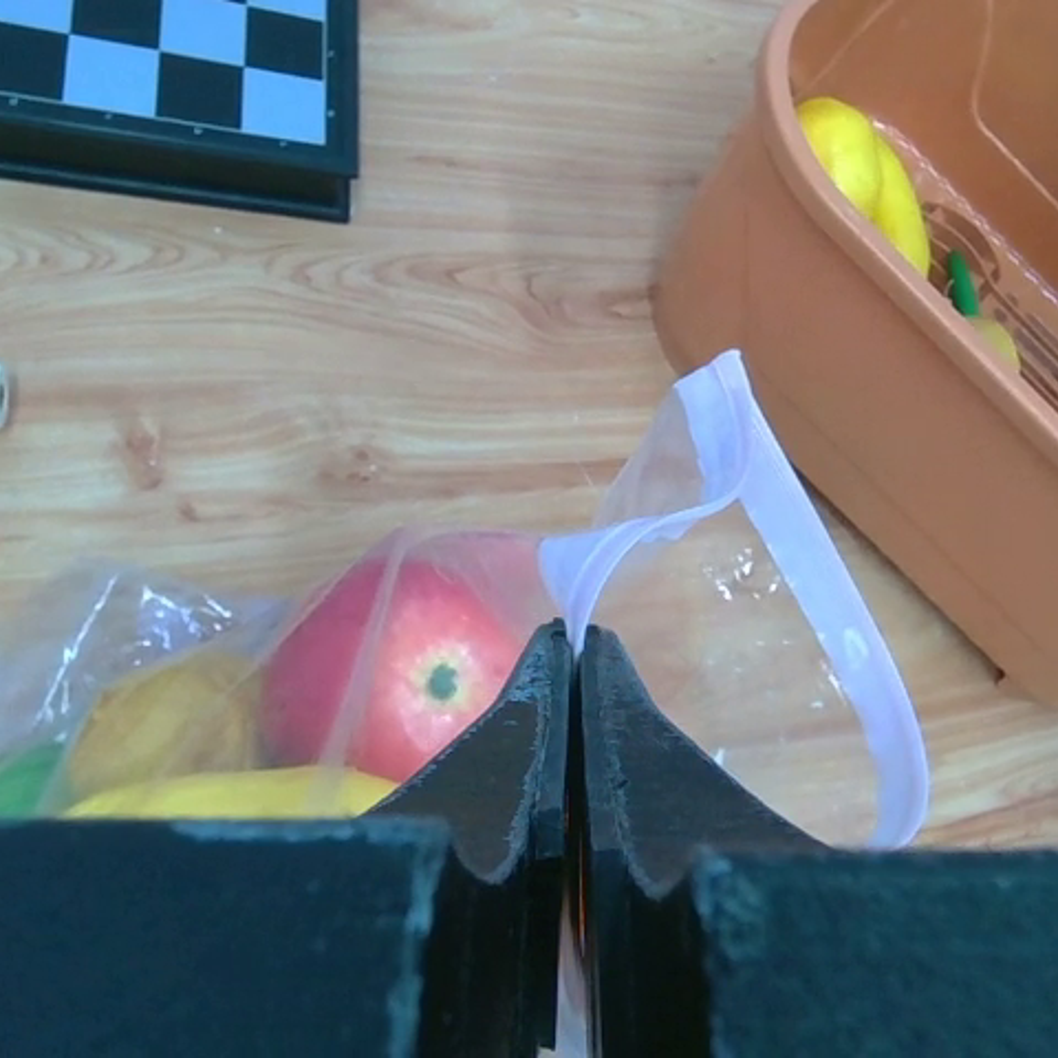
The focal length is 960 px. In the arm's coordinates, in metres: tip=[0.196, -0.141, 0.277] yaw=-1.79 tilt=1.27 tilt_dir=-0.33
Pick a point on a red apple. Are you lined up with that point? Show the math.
Red apple: at (441, 651)
Going straight down, the gripper lands at: (365, 800)
Gap right in the image ≈ -0.002 m
Gap up in the image ≈ 0.025 m
Image right, in the arm's axes = (cos(yaw), sin(yaw)) = (cos(-1.79), sin(-1.79)) = (-0.217, -0.976)
Image up, in the arm's axes = (-sin(yaw), cos(yaw)) = (0.976, -0.217)
Move = gap right × image right + gap up × image up = -0.002 × (-0.217, -0.976) + 0.025 × (0.976, -0.217) = (0.025, -0.003) m
New position = tip + move = (0.196, -0.141) + (0.025, -0.003) = (0.221, -0.144) m
Length of the move = √(0.025² + (-0.003)²) = 0.025 m
Lined up (within 0.02 m)? 0.025 ≥ 0.02, so no
